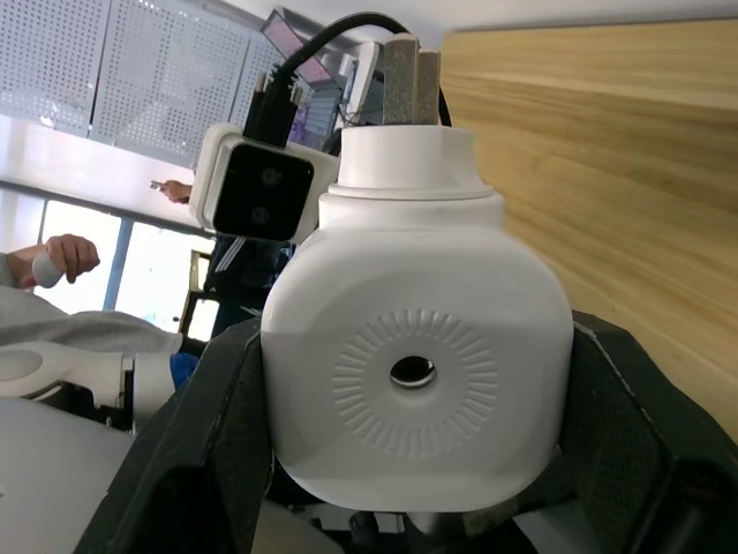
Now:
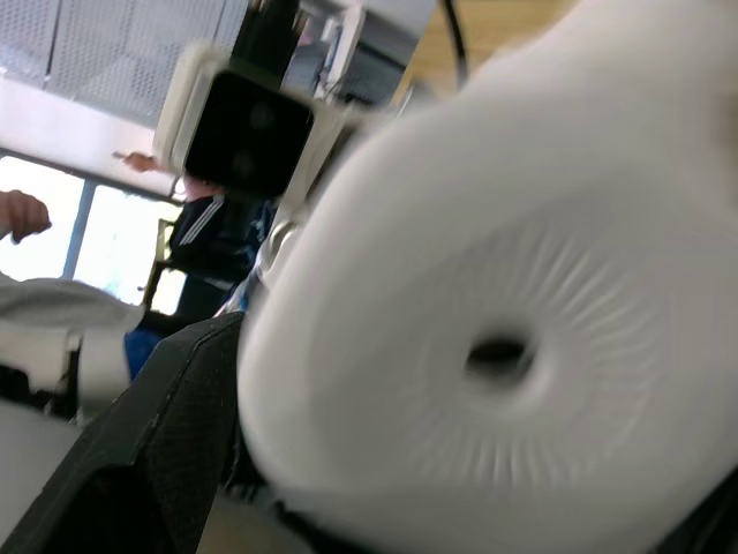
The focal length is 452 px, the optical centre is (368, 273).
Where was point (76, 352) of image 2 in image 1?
[131, 372]
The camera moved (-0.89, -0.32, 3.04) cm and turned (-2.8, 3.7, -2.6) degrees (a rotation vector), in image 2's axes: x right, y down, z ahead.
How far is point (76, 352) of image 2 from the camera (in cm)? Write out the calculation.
Same point in image 1: (131, 372)
Lens distortion: small
Without the rotation = (131, 372) rotated by (2.8, -3.7, 2.6) degrees = (91, 341)
Parallax in x = 91 − 76 = 15 px
Pixels from centre = 91 − 368 = -277 px
Depth = (focal length × move right − pixels from centre × move ahead) ÷ parallax = (452 × (-0.89) − (-277) × 3.04) ÷ 15 = (-402.28 − (-842.08)) ÷ 15 = 439.8 ÷ 15 = 29.3 cm
